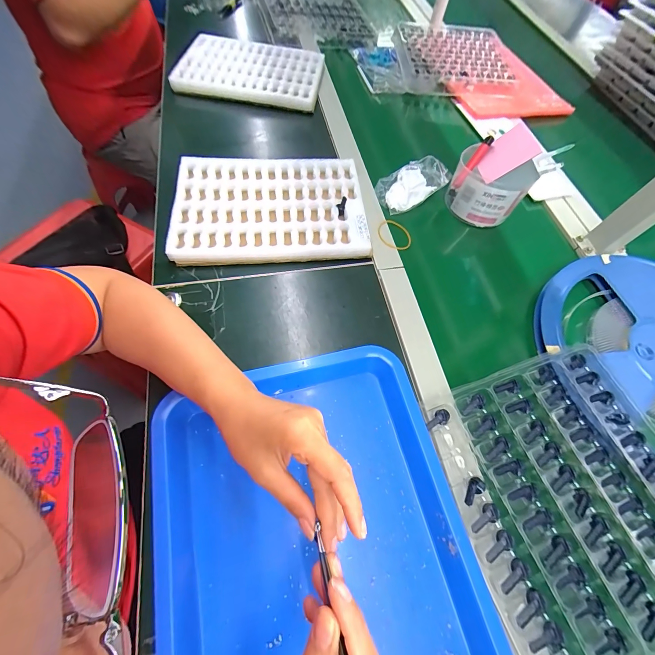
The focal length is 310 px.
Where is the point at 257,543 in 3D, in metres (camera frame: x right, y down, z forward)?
(-0.065, 0.202, 0.289)

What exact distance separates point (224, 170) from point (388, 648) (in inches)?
23.36

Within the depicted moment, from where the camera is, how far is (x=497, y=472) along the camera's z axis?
12.37 inches

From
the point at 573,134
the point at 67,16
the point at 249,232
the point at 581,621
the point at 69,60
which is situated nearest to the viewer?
the point at 581,621

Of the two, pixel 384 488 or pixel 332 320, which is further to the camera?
pixel 332 320

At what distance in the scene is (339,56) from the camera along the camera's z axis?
29.20 inches

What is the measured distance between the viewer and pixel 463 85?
0.652m

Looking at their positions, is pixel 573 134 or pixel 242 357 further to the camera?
pixel 573 134

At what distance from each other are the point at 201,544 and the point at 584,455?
1.288 ft

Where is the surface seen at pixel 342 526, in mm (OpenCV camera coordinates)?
(11, 151, 236)

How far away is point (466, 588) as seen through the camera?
28.8 cm

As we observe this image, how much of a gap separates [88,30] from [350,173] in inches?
25.82

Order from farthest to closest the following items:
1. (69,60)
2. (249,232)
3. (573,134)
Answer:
(573,134) → (69,60) → (249,232)

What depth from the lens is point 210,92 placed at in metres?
0.576

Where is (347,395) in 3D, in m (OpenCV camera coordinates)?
(0.023, 0.078, 0.353)

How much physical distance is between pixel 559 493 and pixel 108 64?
111.8 cm

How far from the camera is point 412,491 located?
0.314m

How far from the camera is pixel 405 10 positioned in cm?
87.8

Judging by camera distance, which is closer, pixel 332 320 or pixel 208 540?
pixel 208 540

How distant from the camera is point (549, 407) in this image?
34.4 centimetres

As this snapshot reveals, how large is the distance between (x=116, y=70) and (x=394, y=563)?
1.074 meters

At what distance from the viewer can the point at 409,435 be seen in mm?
330

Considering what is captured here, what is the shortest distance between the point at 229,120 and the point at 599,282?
71.2 centimetres
